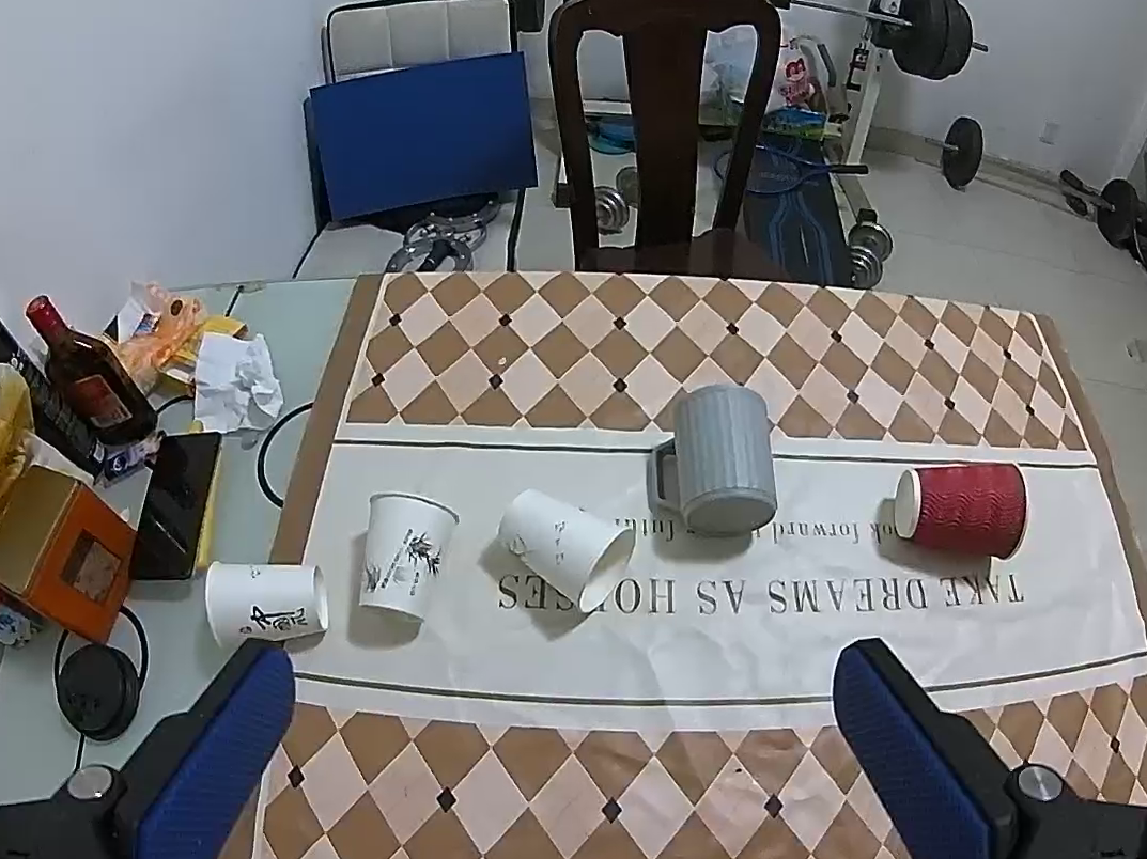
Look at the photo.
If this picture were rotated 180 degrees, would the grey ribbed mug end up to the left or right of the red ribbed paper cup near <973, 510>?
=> right
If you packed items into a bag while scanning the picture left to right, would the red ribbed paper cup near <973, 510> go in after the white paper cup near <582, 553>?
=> yes
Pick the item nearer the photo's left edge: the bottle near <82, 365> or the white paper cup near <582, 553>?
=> the bottle
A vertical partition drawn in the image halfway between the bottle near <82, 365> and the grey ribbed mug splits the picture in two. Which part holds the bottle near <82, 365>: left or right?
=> left
